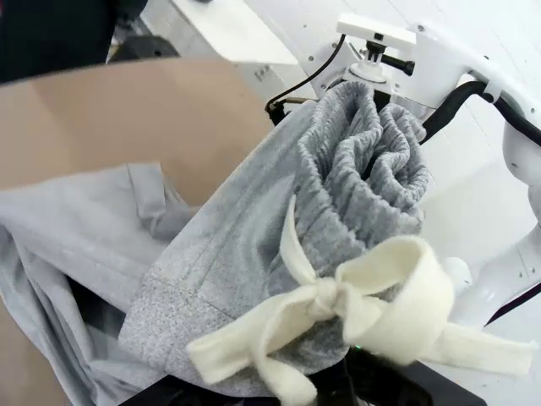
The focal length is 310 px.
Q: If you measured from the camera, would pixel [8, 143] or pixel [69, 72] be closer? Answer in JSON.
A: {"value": "pixel [8, 143]"}
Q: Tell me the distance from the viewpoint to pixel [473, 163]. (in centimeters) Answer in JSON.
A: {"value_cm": 137.8}
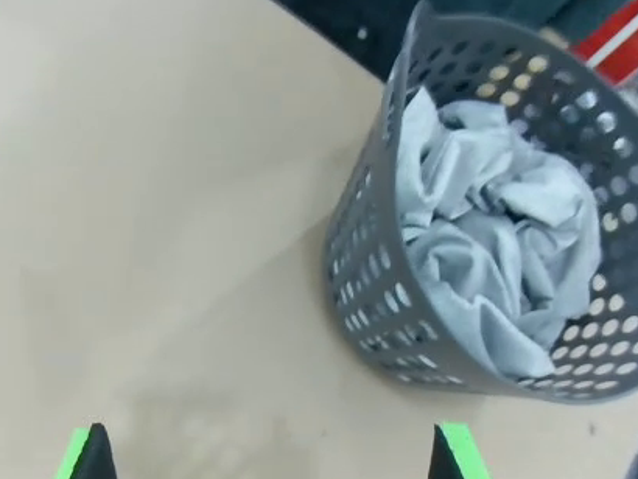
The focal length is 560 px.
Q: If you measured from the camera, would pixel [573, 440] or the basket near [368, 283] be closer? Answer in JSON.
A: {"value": "basket near [368, 283]"}
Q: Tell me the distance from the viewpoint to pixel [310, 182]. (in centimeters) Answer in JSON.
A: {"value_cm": 50.0}
